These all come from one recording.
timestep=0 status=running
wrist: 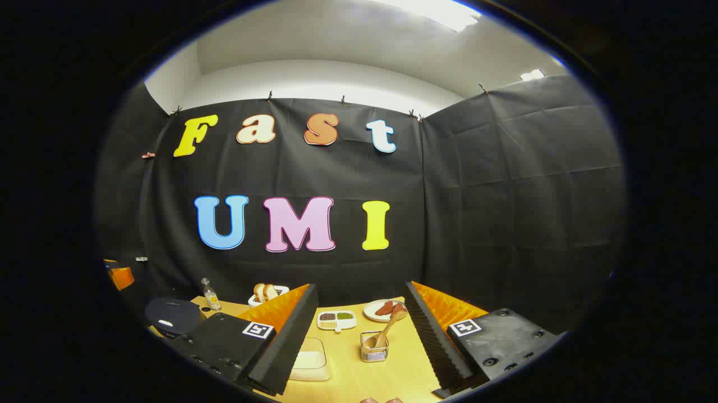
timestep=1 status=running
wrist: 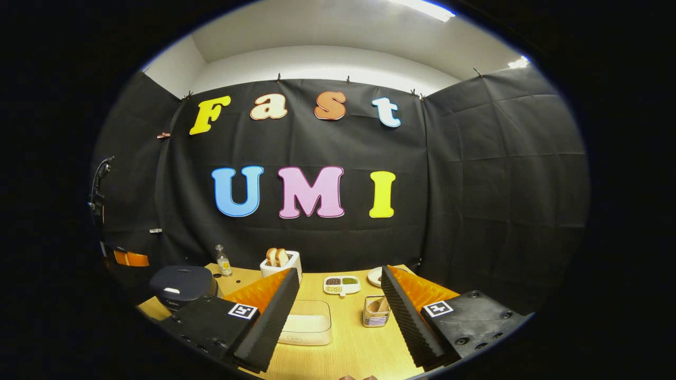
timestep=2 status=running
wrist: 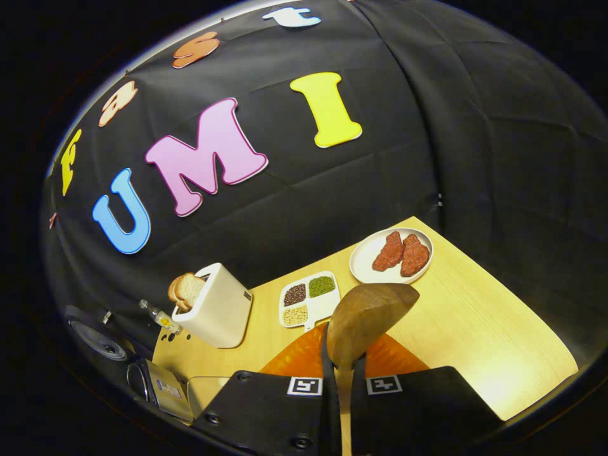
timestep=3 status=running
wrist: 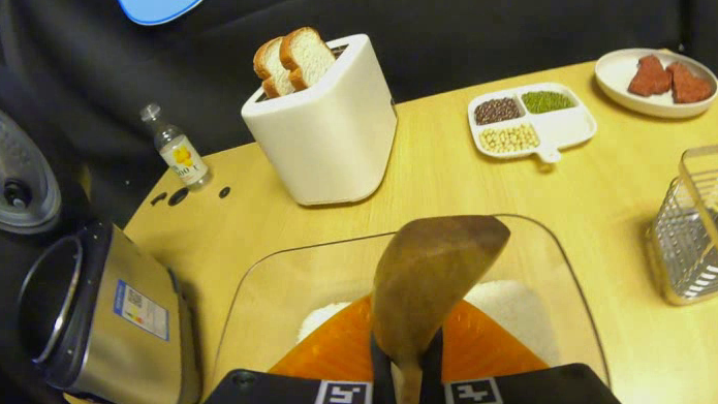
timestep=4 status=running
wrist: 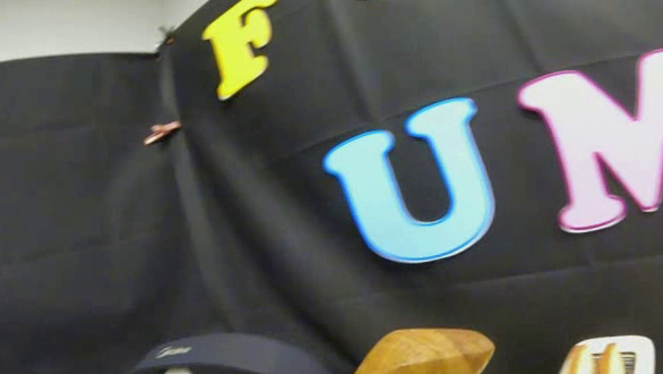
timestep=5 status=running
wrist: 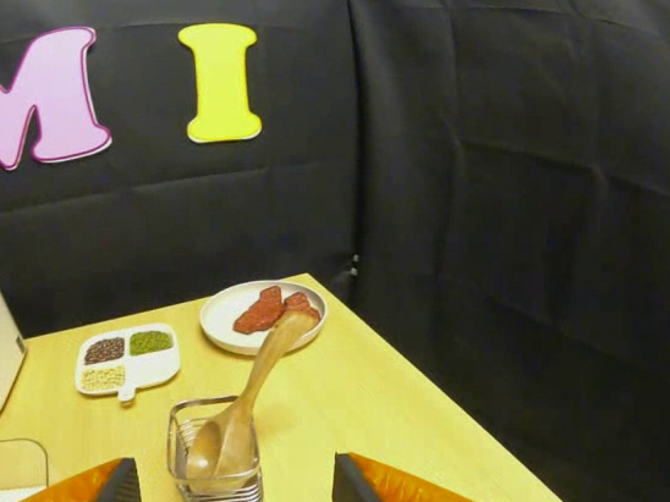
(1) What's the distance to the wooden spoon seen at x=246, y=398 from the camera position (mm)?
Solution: 291 mm
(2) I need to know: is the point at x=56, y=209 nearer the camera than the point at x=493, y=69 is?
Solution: yes
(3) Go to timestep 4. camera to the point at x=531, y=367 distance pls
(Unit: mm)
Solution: 549 mm
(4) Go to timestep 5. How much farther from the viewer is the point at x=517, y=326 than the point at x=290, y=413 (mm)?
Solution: 394 mm
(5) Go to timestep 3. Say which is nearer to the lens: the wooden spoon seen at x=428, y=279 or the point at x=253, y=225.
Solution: the wooden spoon seen at x=428, y=279
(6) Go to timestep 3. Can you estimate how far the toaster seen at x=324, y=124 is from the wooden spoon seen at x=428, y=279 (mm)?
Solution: 270 mm
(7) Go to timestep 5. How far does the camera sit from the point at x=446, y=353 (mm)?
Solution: 958 mm
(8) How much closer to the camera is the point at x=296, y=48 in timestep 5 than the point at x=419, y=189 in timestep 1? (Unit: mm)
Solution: 262 mm
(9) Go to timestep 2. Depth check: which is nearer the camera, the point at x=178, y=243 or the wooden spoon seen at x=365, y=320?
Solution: the wooden spoon seen at x=365, y=320
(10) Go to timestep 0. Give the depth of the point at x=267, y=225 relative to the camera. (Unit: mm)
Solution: 807 mm
